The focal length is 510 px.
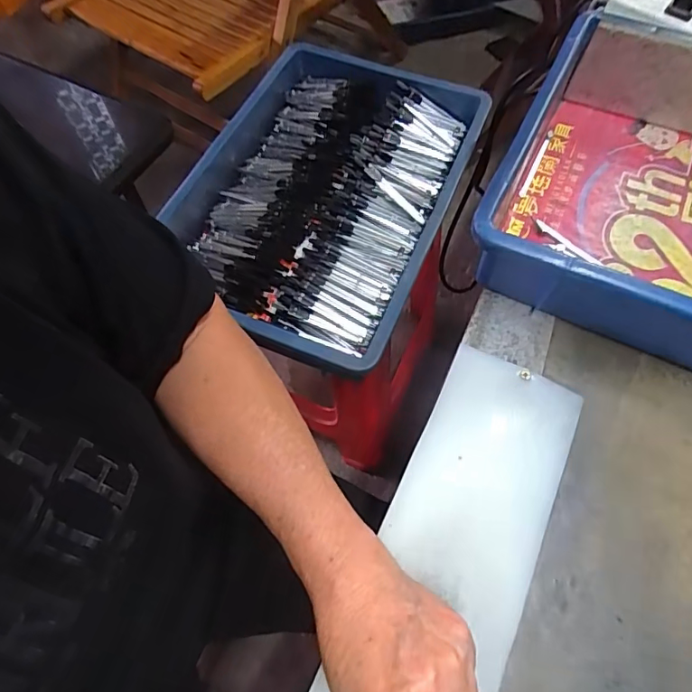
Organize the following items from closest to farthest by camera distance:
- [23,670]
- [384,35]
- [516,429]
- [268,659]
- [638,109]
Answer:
1. [23,670]
2. [516,429]
3. [638,109]
4. [268,659]
5. [384,35]

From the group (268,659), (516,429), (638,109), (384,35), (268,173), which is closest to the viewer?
(516,429)

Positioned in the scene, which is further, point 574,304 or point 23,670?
point 574,304

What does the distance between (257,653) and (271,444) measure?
692 millimetres

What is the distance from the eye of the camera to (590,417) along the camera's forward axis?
355mm

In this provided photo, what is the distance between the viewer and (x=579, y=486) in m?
0.34

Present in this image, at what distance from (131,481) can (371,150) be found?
49.1cm

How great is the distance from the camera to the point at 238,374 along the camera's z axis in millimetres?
319

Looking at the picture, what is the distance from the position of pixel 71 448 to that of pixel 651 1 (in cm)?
63.1

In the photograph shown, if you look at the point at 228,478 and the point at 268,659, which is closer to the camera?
the point at 228,478

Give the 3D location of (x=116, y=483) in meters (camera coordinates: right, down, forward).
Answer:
(-0.110, 0.066, 0.244)

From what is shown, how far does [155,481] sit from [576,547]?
25.9cm

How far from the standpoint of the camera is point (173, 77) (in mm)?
1140

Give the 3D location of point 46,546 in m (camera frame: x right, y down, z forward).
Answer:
(-0.123, 0.082, 0.209)

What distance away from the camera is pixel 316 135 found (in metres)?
0.63

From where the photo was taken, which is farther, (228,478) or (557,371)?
(557,371)

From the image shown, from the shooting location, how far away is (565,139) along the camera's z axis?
0.47 metres

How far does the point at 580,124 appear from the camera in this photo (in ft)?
1.54

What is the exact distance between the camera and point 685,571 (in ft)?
1.03

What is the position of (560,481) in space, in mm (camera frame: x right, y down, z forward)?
(142, 90, 338)

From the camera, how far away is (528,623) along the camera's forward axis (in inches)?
11.90

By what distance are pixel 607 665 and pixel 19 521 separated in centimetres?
31.4

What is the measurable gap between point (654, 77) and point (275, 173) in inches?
15.46
